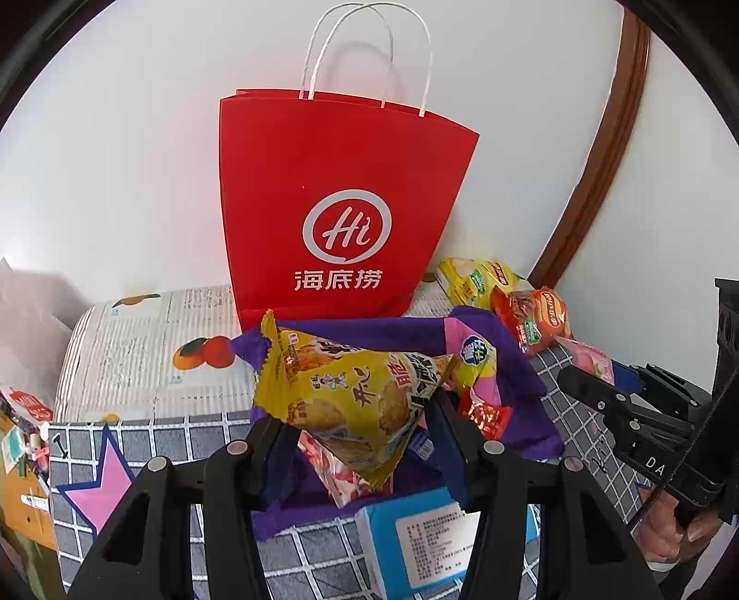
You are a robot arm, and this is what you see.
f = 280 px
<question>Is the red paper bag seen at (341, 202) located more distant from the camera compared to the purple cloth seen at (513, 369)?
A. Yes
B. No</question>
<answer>B</answer>
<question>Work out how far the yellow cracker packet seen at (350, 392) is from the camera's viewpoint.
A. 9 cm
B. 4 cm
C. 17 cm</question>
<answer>A</answer>
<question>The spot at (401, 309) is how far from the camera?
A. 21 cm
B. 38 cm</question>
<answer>B</answer>
